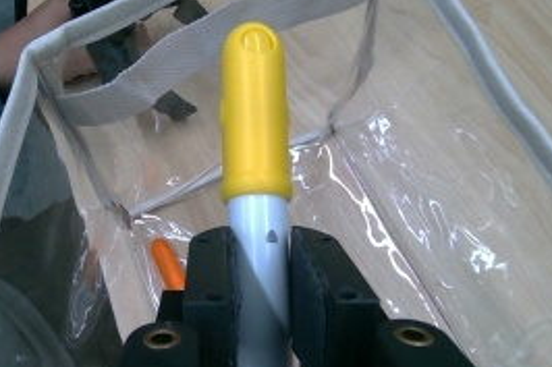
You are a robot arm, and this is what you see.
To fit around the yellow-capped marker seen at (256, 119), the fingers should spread 0.019 m.
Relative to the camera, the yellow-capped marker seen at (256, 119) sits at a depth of 0.125 m.
